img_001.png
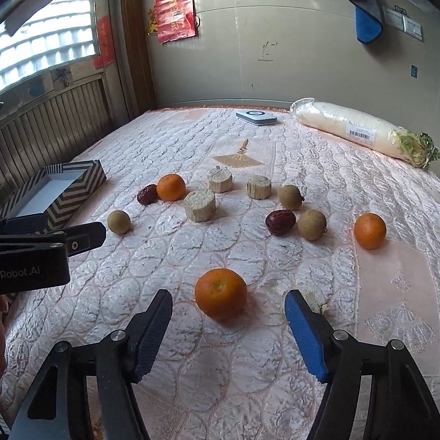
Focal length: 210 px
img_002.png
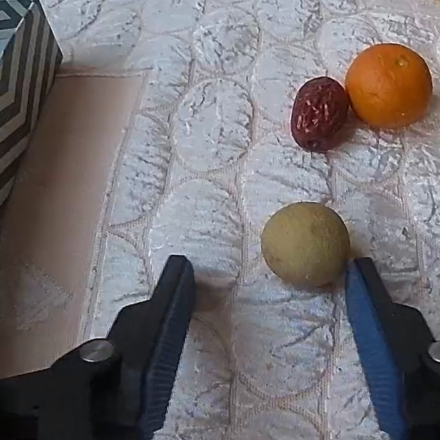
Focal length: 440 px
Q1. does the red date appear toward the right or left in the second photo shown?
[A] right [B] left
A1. A

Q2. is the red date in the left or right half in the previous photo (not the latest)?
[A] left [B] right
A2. A

